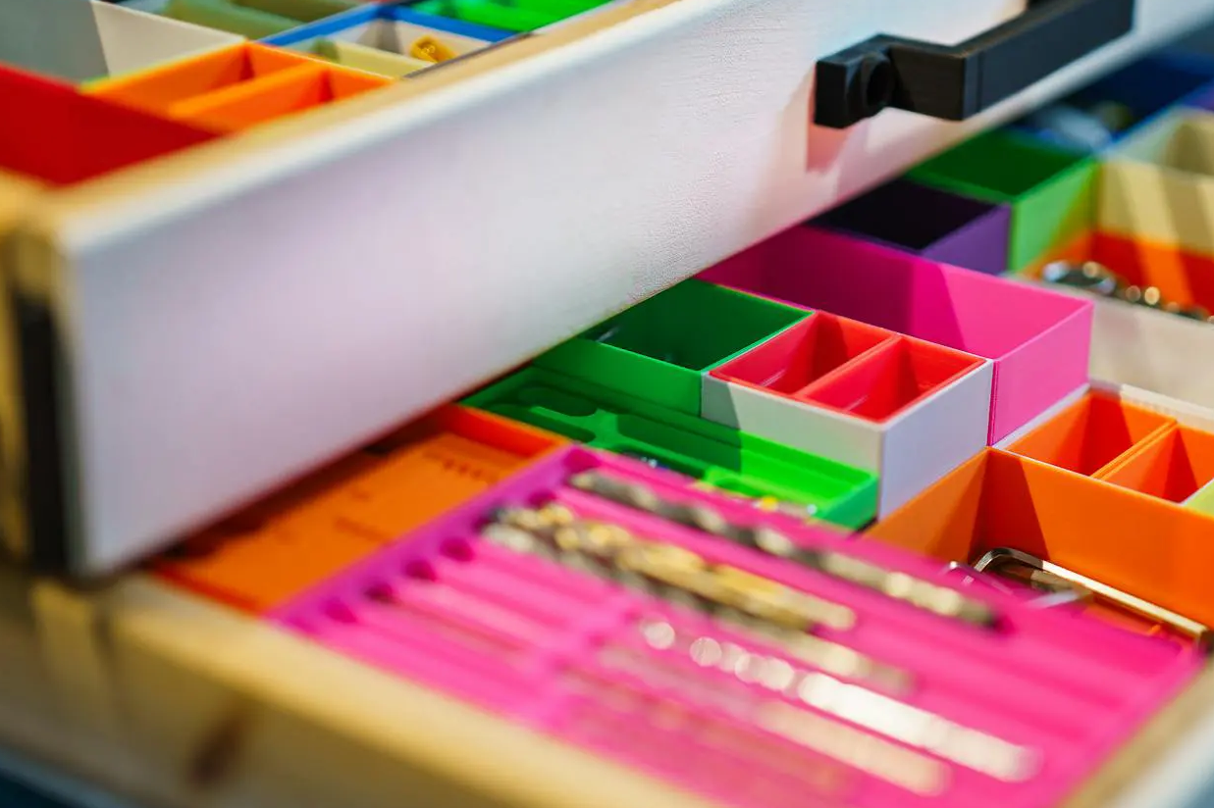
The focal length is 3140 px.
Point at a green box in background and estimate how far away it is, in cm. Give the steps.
Pixel: (685, 444)
Endpoints: (478, 391), (873, 504)
Span in pixels = √((873 - 478)² + (504 - 391)²) = 411 px
True span ≈ 8.8 cm
Distance from the camera = focal length × true span / span in pixels = 3140 × 8.8 / 411 = 67.2 cm
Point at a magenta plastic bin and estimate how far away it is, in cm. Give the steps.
Pixel: (664, 674)
Endpoints: (310, 590), (1109, 749)
Span in pixels = √((1109 - 310)² + (749 - 590)²) = 815 px
True span ≈ 14.9 cm
Distance from the camera = focal length × true span / span in pixels = 3140 × 14.9 / 815 = 57.4 cm
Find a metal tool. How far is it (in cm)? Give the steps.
Pixel: (791, 549)
Endpoints: (572, 478), (998, 621)
Span in pixels = √((998 - 572)² + (621 - 478)²) = 449 px
True span ≈ 8.6 cm
Distance from the camera = focal length × true span / span in pixels = 3140 × 8.6 / 449 = 60.1 cm
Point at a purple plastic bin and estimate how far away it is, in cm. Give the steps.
Pixel: (930, 312)
Endpoints: (734, 256), (1088, 365)
Span in pixels = √((1088 - 734)² + (365 - 256)²) = 370 px
True span ≈ 8.9 cm
Distance from the camera = focal length × true span / span in pixels = 3140 × 8.9 / 370 = 75.5 cm
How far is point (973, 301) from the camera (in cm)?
75.1
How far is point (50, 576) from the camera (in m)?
0.575
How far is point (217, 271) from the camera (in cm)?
56.3
